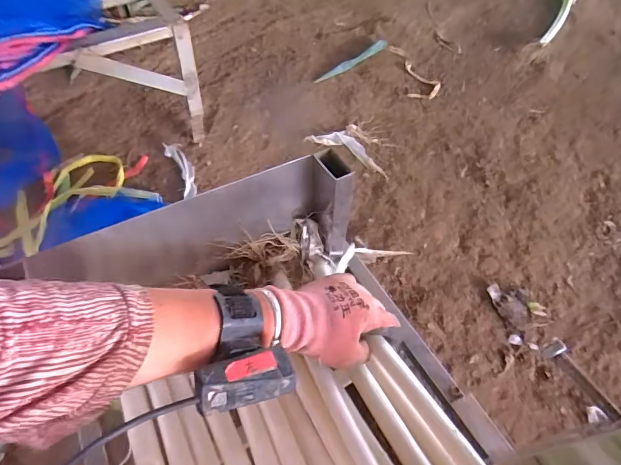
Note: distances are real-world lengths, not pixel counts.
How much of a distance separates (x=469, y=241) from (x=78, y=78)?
982mm

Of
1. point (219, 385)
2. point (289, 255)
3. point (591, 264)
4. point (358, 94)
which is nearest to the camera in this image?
point (219, 385)

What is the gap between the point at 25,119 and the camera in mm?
605

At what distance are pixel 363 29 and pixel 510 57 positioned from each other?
41.9 cm

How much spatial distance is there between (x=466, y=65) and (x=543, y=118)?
0.842 ft

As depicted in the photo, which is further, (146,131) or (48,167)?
(146,131)

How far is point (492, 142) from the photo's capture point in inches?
34.90

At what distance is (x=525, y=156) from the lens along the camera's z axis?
0.881 meters

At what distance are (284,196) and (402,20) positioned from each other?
93.1 centimetres

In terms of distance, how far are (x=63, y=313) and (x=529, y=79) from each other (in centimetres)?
118.7

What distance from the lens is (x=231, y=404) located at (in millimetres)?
277

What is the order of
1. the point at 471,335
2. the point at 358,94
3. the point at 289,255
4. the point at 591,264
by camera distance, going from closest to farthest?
1. the point at 289,255
2. the point at 471,335
3. the point at 591,264
4. the point at 358,94

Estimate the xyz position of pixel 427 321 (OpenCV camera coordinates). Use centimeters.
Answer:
(18.8, 14.4, 63.4)

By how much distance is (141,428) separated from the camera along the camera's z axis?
336 millimetres

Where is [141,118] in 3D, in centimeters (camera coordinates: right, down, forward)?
(-39.3, -26.6, 91.1)

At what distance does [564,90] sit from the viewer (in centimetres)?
102.1

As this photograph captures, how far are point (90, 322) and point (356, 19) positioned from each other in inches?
46.31

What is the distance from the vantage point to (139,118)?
91.3 cm

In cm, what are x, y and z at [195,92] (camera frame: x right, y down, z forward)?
(-22.3, -27.0, 75.9)

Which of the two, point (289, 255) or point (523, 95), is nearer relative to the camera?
point (289, 255)

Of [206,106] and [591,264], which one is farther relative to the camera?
[206,106]

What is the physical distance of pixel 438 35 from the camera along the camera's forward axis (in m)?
1.121

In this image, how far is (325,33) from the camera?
3.766 ft
